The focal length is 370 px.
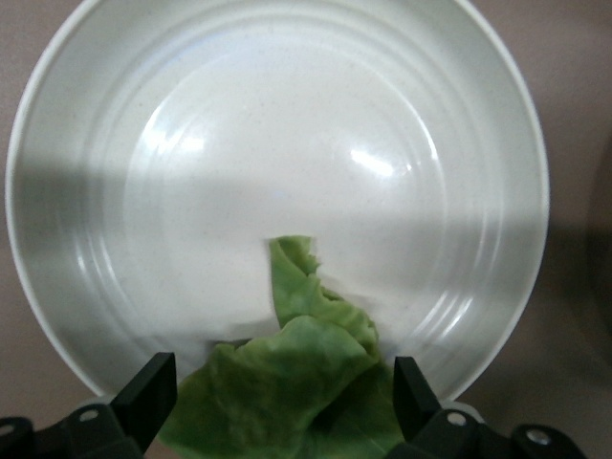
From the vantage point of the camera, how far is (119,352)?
147mm

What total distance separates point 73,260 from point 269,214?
0.253 feet

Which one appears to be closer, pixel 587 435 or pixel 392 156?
pixel 392 156

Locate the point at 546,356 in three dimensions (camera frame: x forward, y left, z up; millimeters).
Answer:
(175, -113, -59)

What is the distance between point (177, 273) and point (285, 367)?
0.193 ft

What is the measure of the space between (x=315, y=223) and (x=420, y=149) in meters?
0.052

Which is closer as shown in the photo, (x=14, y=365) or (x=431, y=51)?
(x=431, y=51)

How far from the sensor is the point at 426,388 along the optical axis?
12.2 cm

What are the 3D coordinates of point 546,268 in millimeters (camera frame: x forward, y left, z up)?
(168, -109, -16)

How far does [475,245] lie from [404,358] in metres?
0.054

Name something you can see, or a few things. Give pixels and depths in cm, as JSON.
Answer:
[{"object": "green lettuce leaf", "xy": [286, 391], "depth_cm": 14.3}]

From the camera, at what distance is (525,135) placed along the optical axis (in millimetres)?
134

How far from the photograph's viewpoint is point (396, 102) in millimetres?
146

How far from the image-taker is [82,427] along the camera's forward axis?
0.322 ft

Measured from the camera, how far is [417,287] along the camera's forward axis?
15.8 cm

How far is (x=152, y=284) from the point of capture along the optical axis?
6.03 inches

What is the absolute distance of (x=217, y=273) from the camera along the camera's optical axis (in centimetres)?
15.5
